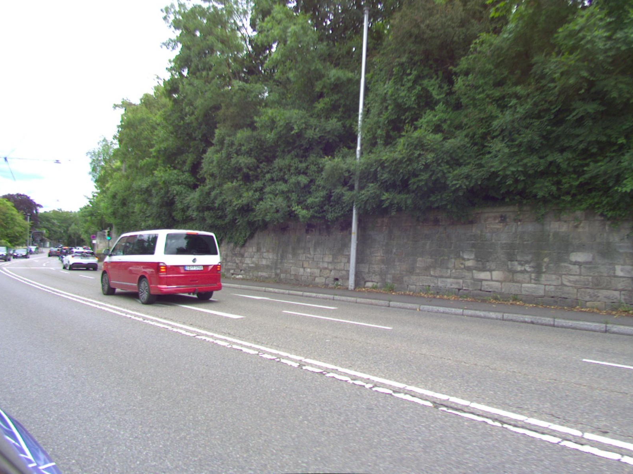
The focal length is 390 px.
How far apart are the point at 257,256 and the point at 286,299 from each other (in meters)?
4.58

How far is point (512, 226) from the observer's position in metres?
10.2

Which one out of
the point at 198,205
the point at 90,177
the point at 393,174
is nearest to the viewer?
the point at 393,174

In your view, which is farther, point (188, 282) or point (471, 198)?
point (471, 198)

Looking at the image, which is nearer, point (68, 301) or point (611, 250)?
point (611, 250)

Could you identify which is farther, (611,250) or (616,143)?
(611,250)

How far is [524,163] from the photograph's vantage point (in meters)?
9.16

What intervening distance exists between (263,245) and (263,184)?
2.83 metres

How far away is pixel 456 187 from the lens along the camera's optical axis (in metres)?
10.2

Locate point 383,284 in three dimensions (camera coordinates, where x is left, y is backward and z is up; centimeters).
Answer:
(-217, -1281, -150)

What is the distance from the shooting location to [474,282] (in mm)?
10750

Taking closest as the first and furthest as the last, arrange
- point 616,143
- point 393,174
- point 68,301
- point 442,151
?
point 616,143 < point 442,151 < point 393,174 < point 68,301

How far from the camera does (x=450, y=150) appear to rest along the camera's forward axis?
1023 centimetres

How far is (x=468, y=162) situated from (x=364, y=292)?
527 cm

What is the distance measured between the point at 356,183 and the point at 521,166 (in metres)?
4.85

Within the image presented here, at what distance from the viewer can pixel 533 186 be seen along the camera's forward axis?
373 inches

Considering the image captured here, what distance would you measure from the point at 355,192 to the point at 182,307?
6.49 meters

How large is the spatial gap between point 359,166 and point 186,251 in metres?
5.73

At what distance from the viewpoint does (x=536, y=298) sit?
9654 mm

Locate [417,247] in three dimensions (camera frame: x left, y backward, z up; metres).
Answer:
(-3.11, -12.08, -0.33)

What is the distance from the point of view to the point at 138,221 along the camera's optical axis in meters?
27.4

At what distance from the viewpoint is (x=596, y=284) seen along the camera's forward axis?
348 inches

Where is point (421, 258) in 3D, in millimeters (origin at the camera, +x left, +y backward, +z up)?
(-3212, -11921, -621)
